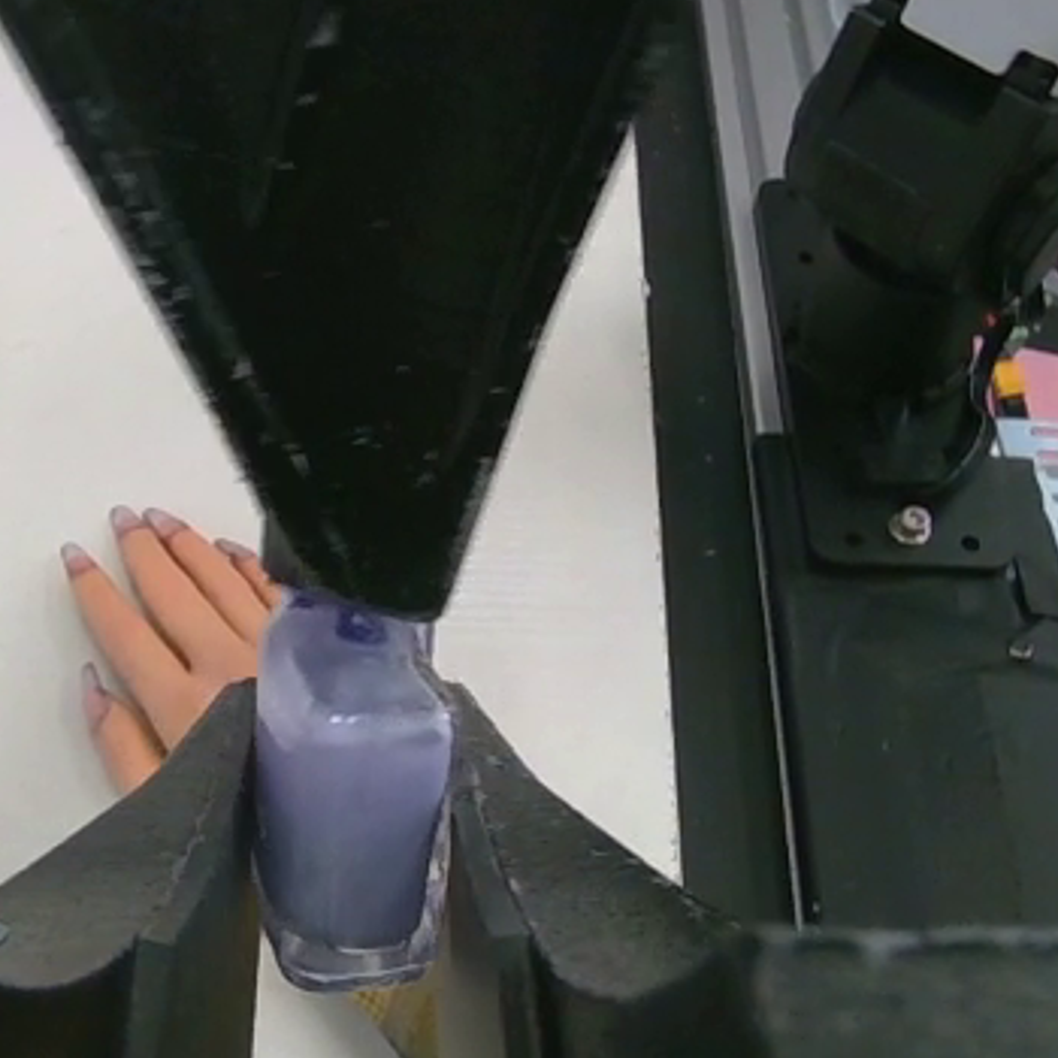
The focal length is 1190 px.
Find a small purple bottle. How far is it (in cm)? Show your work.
Location: (358, 723)
Endpoints: (259, 791), (447, 794)
Size in the image = sqrt((447 - 259)^2 + (794 - 791)^2) = 188 px
Physical size ≈ 1.7 cm
Distance from the camera = focal length * physical size / size in the image = 1190 * 1.7 / 188 = 10.8 cm
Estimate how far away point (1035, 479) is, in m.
0.425
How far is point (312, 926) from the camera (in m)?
0.112
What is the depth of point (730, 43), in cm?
57.6
